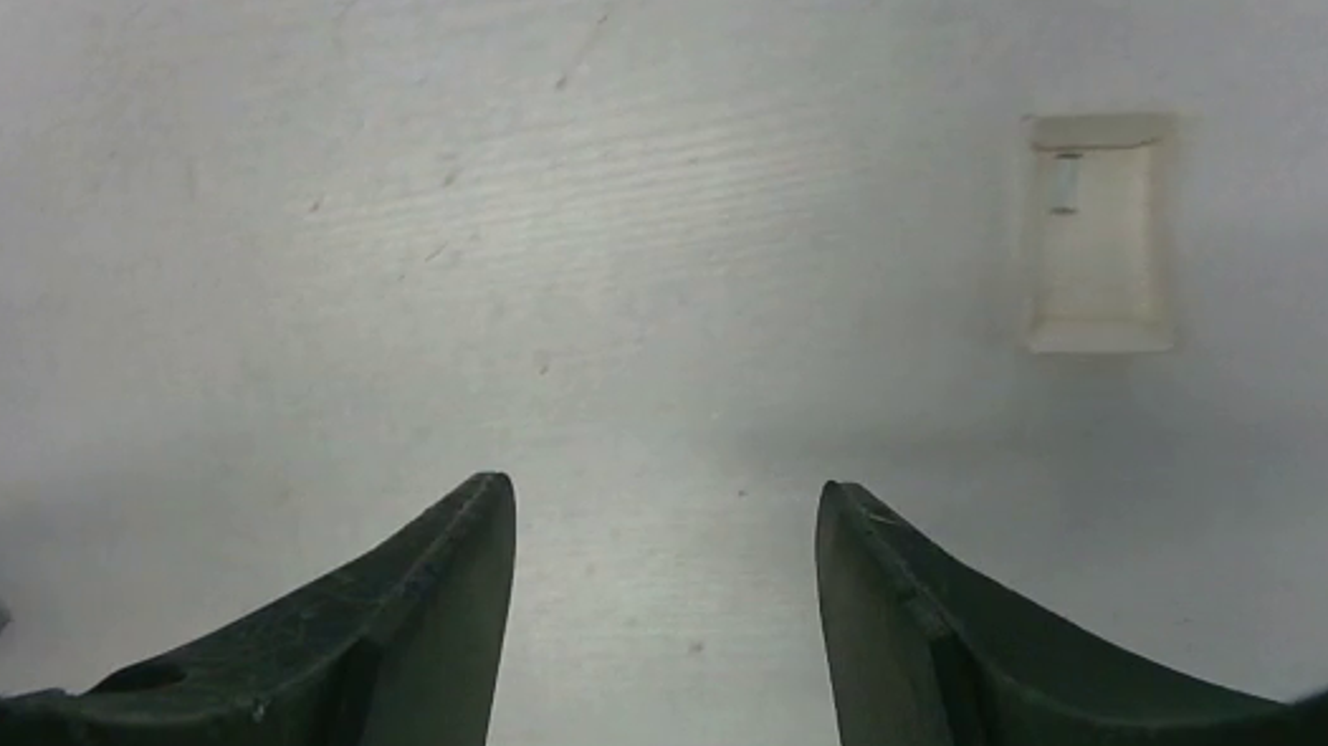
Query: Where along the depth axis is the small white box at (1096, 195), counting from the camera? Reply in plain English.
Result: Roughly 22.3 cm from the viewpoint.
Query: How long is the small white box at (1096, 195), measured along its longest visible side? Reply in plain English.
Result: I'd guess 5.3 cm.
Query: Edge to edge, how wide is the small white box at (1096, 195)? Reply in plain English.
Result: Roughly 3.1 cm.
